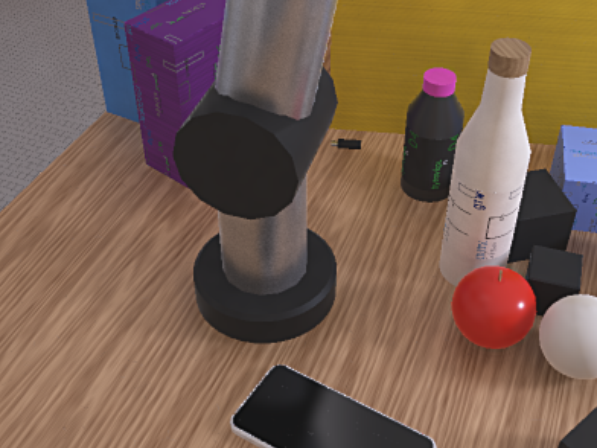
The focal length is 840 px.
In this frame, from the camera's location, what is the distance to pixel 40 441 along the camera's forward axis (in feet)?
2.093

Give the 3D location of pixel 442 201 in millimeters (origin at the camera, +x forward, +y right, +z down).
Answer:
(834, 145, -22)

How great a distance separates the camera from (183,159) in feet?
1.968

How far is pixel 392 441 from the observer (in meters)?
0.623

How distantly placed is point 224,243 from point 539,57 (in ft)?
1.271

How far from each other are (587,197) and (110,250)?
0.447 metres

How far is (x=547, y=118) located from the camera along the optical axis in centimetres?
88.1

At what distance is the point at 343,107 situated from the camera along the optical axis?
90.6 cm

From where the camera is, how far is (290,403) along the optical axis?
2.131 feet

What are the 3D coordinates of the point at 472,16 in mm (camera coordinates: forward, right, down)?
(813, 172, -205)

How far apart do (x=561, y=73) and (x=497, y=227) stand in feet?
0.790

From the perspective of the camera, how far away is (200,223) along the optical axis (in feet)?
2.670

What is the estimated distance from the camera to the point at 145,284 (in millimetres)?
755

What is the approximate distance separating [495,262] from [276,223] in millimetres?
207
